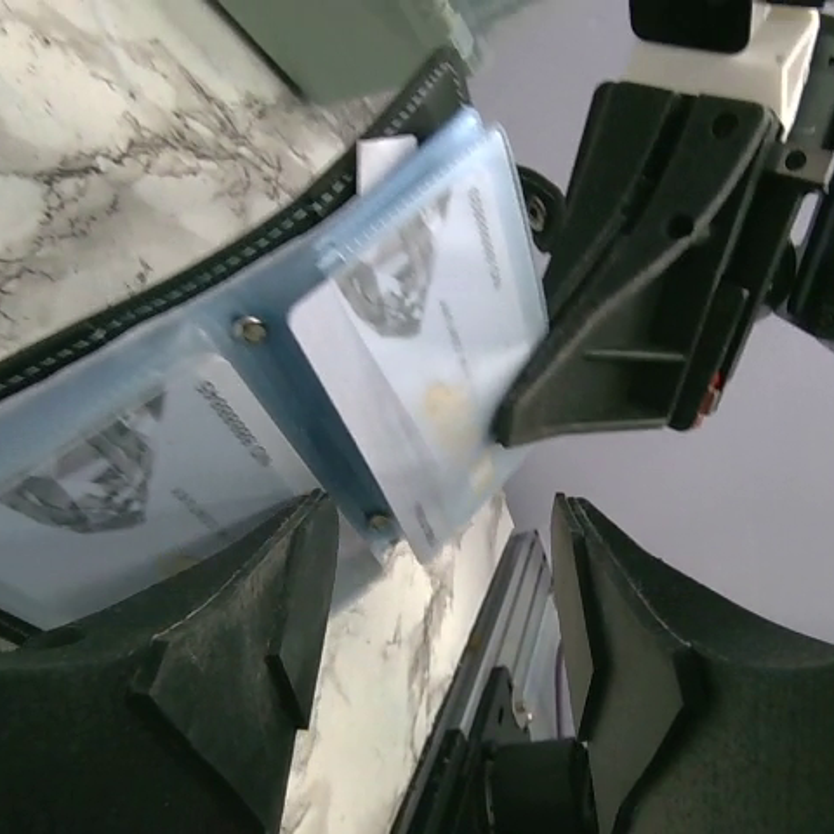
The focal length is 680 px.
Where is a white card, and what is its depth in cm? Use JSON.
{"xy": [164, 485], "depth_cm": 12.6}
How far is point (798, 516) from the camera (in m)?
0.633
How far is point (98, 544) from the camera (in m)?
0.125
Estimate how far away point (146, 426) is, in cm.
11.9
